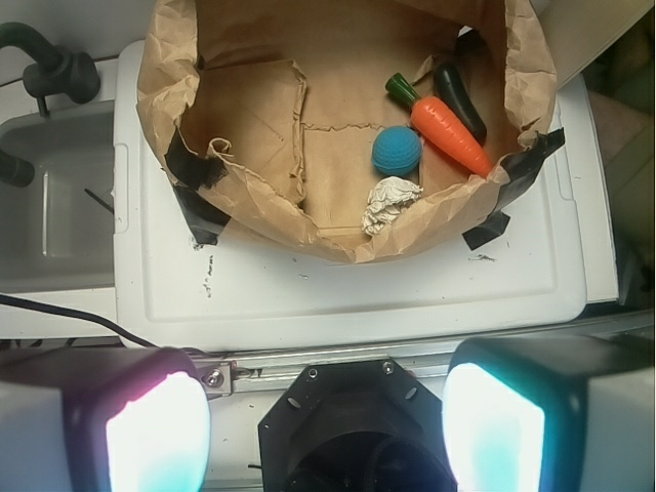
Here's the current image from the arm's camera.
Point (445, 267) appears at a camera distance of 28.3 cm.
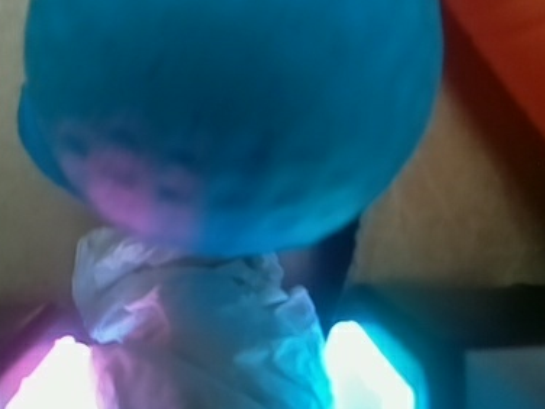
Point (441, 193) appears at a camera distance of 7.4 cm.
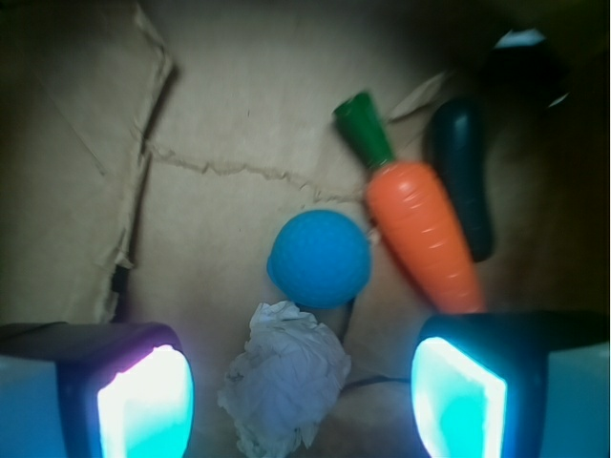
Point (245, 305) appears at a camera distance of 14.3 cm.
